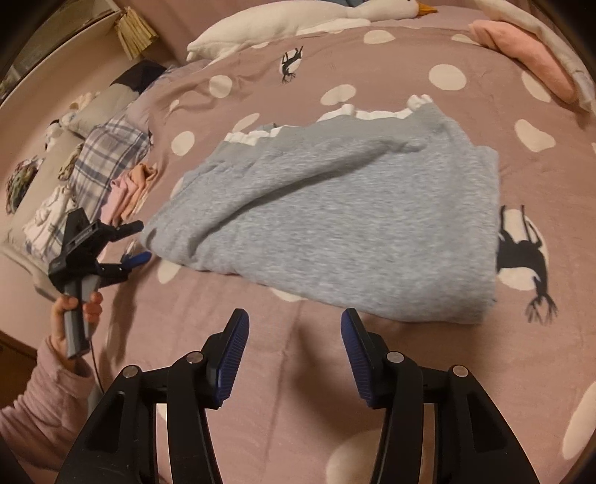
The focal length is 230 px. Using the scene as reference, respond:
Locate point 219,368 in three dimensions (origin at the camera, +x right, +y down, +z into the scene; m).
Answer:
(-0.028, 0.040, 0.071)

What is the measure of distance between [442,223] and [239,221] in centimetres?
17.1

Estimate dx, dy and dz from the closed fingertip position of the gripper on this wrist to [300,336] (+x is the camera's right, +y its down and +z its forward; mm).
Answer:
(1, 25, 37)

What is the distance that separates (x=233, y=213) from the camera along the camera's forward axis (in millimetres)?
202

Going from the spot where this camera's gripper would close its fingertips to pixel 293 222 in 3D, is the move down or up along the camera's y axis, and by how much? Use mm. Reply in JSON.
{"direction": "up", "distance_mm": 64}

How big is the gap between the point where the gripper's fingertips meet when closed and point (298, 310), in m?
0.048

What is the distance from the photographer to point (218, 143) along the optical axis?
0.421 metres

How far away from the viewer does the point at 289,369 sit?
156mm

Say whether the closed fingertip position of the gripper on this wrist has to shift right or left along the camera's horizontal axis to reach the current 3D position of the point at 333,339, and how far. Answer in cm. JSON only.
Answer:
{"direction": "right", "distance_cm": 2.5}

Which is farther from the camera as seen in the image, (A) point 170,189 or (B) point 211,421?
(A) point 170,189

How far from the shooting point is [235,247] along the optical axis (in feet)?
0.647

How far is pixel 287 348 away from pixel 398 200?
15.1 centimetres

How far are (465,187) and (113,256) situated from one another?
637 mm

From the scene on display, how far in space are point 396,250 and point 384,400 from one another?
0.374 feet

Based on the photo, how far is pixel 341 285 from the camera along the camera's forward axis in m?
0.161

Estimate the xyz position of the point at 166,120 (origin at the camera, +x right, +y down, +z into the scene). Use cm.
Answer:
(-39.0, -40.1, 51.0)

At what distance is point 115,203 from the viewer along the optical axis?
0.449 m

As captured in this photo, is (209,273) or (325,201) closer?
(325,201)

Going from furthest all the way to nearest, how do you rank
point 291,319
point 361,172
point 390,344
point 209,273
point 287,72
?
point 287,72 > point 209,273 > point 361,172 > point 291,319 > point 390,344

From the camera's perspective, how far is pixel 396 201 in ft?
0.580

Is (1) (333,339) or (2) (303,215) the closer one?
(1) (333,339)

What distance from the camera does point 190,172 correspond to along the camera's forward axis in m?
0.365

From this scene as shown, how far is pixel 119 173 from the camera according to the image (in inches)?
26.29

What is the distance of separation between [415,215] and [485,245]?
0.205ft

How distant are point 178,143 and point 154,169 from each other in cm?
9.3

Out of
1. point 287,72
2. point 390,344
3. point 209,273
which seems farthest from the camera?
point 287,72

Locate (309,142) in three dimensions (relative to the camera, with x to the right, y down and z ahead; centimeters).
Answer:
(1.1, -10.3, 19.0)
